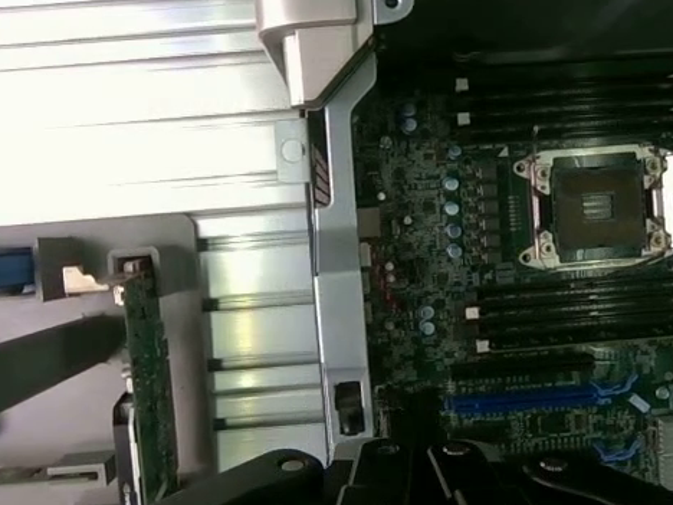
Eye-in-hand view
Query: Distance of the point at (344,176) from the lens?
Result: In this image, the depth of the point at (344,176) is roughly 218 millimetres.
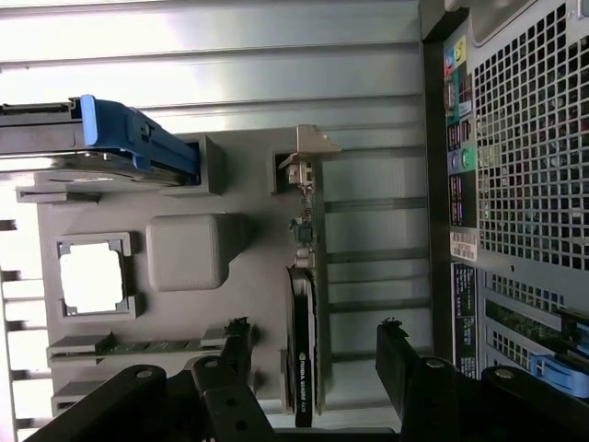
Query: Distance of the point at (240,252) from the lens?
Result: In this image, the depth of the point at (240,252) is roughly 267 millimetres.
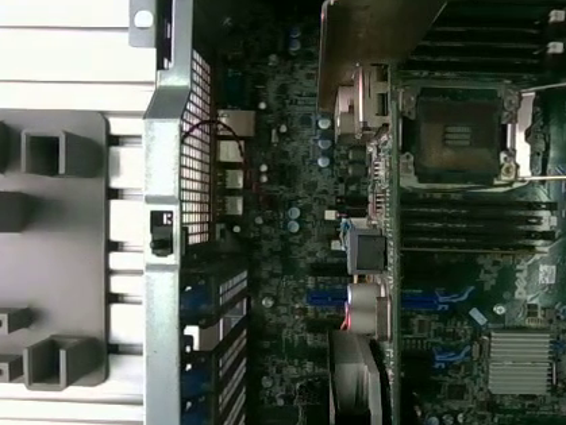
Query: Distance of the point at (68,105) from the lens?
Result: In this image, the depth of the point at (68,105) is roughly 419 millimetres.
